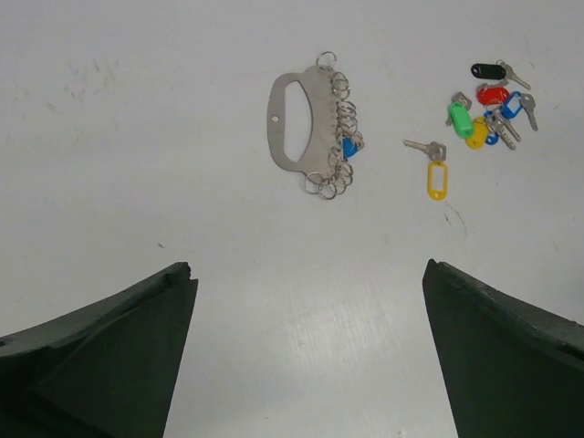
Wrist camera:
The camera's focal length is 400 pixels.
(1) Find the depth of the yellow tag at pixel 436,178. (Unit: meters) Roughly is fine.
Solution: 0.45 m
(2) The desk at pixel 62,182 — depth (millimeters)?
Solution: 402 mm
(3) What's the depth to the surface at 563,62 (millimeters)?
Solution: 531 mm
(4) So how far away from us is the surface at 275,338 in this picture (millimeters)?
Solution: 382 mm
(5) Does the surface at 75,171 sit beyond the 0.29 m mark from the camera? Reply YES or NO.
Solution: YES
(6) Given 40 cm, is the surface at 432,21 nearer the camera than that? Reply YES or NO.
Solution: NO
